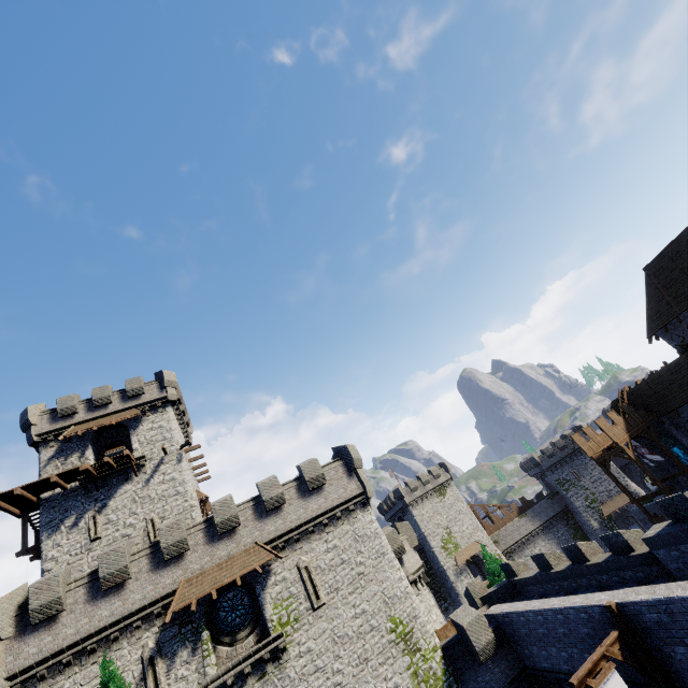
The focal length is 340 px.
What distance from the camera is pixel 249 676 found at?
17.5 metres

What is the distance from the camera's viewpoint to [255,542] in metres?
21.0

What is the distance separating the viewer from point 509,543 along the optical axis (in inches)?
2228

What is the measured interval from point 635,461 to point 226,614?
3227 centimetres

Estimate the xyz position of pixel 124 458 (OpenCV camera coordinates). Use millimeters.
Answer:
(-17305, 9012, 27078)

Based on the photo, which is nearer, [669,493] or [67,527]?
[67,527]

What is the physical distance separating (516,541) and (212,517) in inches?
2173

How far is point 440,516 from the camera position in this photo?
55875 millimetres

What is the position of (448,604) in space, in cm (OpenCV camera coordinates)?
(1553, 3862, 5097)

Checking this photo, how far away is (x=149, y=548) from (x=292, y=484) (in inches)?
348

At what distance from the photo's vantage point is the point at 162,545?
64.5 ft

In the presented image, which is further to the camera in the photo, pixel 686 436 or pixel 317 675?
pixel 686 436

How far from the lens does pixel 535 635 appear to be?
17.3m

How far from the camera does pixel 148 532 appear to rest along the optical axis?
25.1 m

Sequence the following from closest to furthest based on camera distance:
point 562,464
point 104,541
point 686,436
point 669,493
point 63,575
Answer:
point 63,575 < point 104,541 < point 669,493 < point 686,436 < point 562,464

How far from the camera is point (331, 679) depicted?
1805cm

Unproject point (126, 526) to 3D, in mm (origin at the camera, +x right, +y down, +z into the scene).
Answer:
(-15949, 13350, 25203)

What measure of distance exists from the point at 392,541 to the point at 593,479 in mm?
50749

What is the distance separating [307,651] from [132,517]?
15.9 meters

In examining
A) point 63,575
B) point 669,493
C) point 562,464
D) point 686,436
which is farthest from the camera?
point 562,464

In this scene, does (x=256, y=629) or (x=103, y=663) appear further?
(x=256, y=629)

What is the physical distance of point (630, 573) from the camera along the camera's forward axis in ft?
53.6

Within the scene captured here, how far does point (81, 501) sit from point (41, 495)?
2.90 meters
